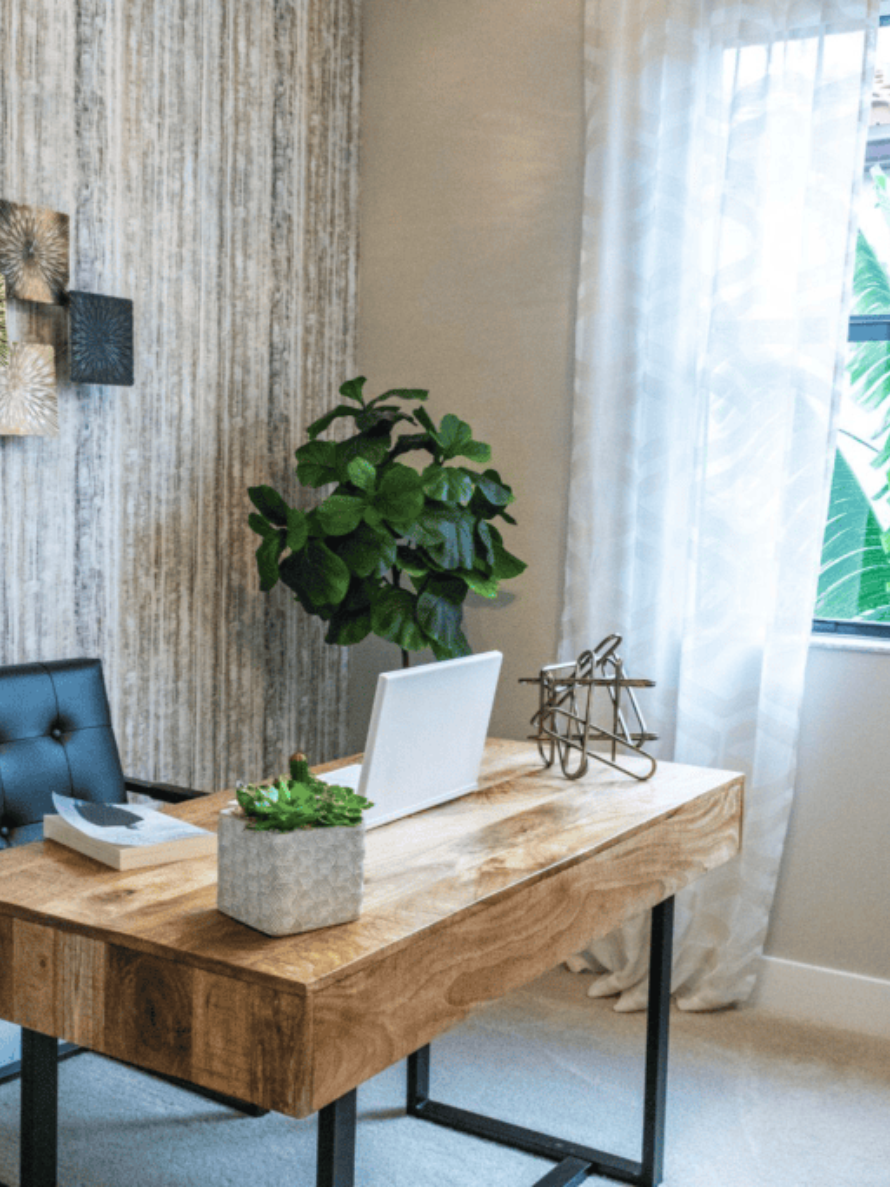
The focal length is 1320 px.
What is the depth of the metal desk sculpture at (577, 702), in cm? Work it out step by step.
Edge pixels: (619, 635), (619, 771)
Actual size ≈ 26.1 cm
Size in pixels = 771 - 635 = 136 px
Depth = focal length * actual size / size in pixels = 1320 * 26.1 / 136 = 253.3 cm
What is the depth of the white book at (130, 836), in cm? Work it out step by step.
Edge pixels: (43, 824), (216, 850)
Actual size ≈ 25.4 cm
Size in pixels = sqrt((216 - 43)^2 + (850 - 824)^2) = 175 px
Depth = focal length * actual size / size in pixels = 1320 * 25.4 / 175 = 191.6 cm
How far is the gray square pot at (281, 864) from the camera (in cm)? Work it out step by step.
Edge pixels: (217, 872), (363, 872)
Actual size ≈ 17.6 cm
Size in pixels = 363 - 217 = 146 px
Depth = focal length * actual size / size in pixels = 1320 * 17.6 / 146 = 159.1 cm
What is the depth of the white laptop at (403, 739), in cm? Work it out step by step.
Edge pixels: (317, 776), (490, 715)
Actual size ≈ 29.1 cm
Size in pixels = sqrt((490 - 317)^2 + (776 - 715)^2) = 183 px
Depth = focal length * actual size / size in pixels = 1320 * 29.1 / 183 = 209.9 cm
